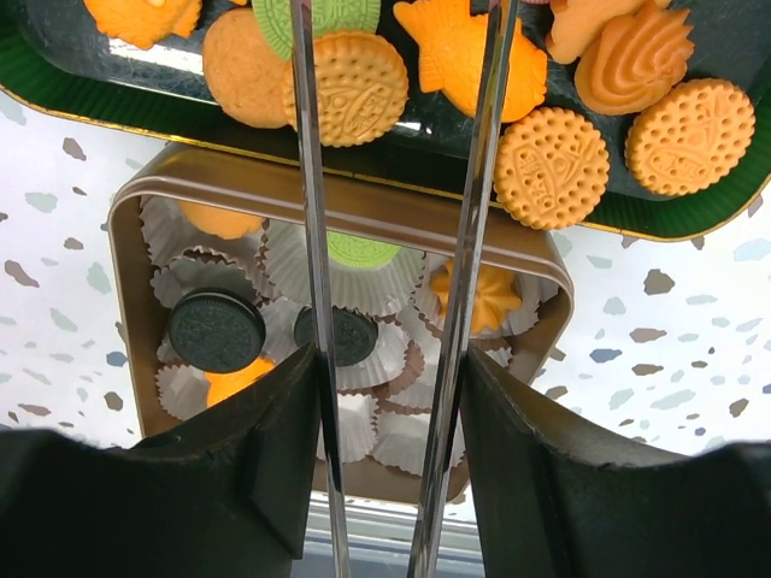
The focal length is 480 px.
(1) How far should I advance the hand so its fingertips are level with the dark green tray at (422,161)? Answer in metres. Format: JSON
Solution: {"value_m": 0.094}
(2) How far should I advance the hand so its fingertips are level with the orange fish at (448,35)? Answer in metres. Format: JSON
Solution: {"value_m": 0.096}
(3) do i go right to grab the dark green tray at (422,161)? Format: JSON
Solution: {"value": true}
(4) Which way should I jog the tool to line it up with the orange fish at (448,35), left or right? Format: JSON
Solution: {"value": "right"}
